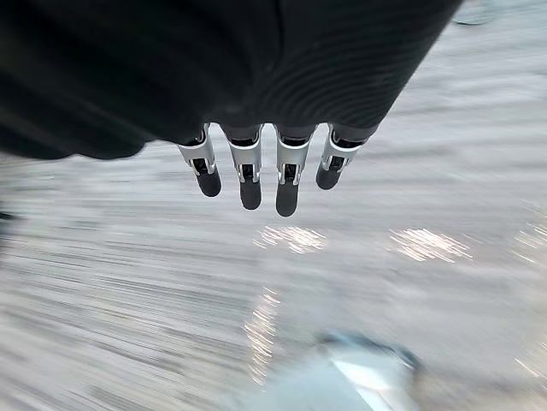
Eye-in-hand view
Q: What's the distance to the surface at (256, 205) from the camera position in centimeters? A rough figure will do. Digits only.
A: 18
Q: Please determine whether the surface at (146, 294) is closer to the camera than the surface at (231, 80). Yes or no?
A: No.
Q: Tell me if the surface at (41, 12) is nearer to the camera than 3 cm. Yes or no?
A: No.
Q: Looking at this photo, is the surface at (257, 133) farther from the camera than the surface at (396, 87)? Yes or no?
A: Yes.
